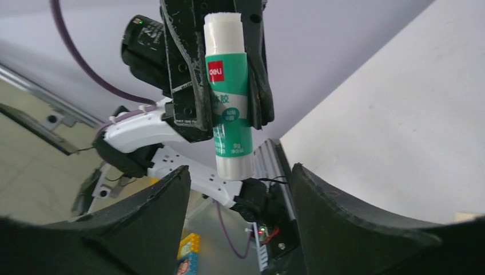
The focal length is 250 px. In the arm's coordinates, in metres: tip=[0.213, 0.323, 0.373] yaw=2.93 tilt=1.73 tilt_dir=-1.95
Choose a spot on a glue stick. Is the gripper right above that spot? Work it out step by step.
Glue stick: at (226, 61)
Spot straight below the gripper: below the image
Gap right in the image ≈ 0.044 m
Gap up in the image ≈ -0.001 m
Image right, in the arm's axes = (cos(yaw), sin(yaw)) = (cos(2.93), sin(2.93)) = (-0.978, 0.210)
Image up, in the arm's axes = (-sin(yaw), cos(yaw)) = (-0.210, -0.978)
Move = gap right × image right + gap up × image up = 0.044 × (-0.978, 0.210) + (-0.001) × (-0.210, -0.978) = (-0.043, 0.010) m
Target = tip + move = (0.213, 0.323) + (-0.043, 0.010) = (0.170, 0.333) m
Distance to move = √((-0.043)² + 0.010²) = 0.044 m
Lined up (within 0.02 m)? 0.044 ≥ 0.02, so no
